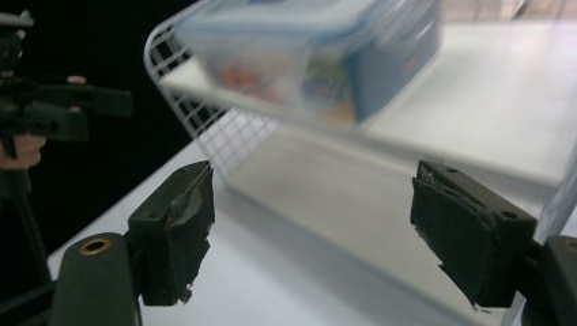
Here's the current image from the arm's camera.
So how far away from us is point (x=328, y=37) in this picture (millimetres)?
Roughly 142 mm.
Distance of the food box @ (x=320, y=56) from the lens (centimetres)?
Roughly 15.2 cm.
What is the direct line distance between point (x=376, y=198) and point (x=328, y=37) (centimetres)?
Roughly 26.7 cm.
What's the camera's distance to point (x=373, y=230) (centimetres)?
Roughly 34.2 cm.
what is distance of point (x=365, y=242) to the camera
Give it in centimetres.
Roughly 33.4 cm.
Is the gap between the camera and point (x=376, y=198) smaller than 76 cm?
Yes.
